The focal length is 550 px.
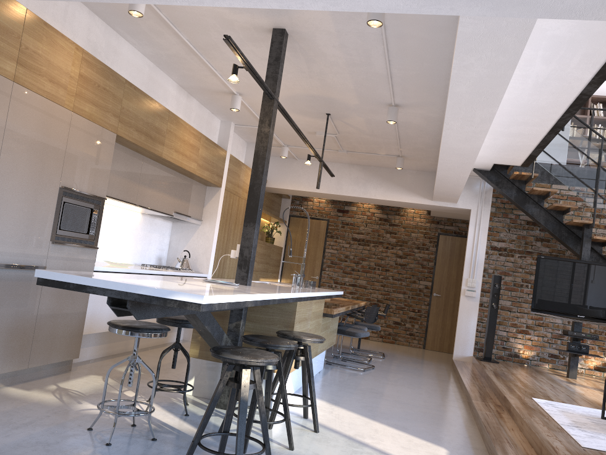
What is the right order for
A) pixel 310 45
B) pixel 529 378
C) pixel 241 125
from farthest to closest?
1. pixel 241 125
2. pixel 529 378
3. pixel 310 45

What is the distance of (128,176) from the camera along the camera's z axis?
17.3 ft

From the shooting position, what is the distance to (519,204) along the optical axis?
7671mm

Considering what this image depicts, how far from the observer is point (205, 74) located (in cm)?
547

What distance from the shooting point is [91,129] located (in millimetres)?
4290

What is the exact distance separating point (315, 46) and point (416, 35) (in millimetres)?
854

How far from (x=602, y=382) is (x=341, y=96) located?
5070mm

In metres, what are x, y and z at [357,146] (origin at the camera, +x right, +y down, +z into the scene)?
(0.74, -1.11, 7.48)

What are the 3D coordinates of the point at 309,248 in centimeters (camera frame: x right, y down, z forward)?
(13, 41, 1048)

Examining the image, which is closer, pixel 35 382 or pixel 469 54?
pixel 469 54

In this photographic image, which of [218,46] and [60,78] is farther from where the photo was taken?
[218,46]

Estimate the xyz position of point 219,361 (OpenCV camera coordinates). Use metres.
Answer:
(-0.64, 1.03, 4.20)

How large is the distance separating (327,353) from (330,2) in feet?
19.2

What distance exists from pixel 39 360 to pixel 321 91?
3470 mm

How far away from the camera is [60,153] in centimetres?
397

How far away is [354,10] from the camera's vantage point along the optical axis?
2.46 meters

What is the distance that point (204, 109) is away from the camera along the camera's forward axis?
6653 mm

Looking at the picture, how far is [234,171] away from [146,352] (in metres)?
2.77

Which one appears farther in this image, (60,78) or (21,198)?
(60,78)

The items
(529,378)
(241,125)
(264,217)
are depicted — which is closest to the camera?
(529,378)

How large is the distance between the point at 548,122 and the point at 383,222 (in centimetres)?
502

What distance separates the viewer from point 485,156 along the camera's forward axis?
7.06 meters

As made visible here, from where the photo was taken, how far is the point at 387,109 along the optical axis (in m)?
5.72
